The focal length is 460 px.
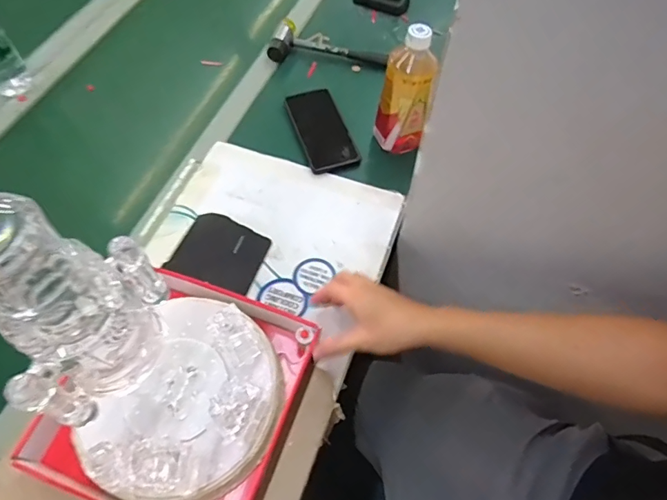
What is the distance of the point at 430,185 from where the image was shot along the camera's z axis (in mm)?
713

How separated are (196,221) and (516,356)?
0.45 metres

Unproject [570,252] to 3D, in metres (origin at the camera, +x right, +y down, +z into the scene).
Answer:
(0.318, 0.003, 0.617)

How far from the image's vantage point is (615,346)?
1.218ft

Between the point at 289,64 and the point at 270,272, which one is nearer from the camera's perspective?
the point at 270,272

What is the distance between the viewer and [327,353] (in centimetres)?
49.3

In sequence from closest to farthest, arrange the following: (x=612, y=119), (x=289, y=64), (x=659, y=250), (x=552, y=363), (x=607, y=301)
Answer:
1. (x=552, y=363)
2. (x=612, y=119)
3. (x=659, y=250)
4. (x=607, y=301)
5. (x=289, y=64)

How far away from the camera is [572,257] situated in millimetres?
618

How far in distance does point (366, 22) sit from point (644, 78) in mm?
621

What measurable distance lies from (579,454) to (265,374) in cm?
31.5

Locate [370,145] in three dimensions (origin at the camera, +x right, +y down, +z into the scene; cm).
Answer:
(5.8, -16.3, 71.7)

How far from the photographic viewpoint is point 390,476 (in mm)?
531

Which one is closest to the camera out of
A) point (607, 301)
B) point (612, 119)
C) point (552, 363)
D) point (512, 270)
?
point (552, 363)

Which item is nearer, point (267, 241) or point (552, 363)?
point (552, 363)

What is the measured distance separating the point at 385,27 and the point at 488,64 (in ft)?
1.40

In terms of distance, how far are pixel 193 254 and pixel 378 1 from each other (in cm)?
61.0

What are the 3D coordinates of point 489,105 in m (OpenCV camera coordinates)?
(0.196, -0.182, 0.576)

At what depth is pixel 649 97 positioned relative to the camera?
1.354ft

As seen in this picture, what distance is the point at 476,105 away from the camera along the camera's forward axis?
59.0cm

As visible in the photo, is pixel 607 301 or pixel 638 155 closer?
pixel 638 155

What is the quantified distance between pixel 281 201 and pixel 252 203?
0.141 feet

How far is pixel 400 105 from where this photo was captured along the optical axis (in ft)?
2.10

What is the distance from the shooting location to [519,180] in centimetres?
61.8
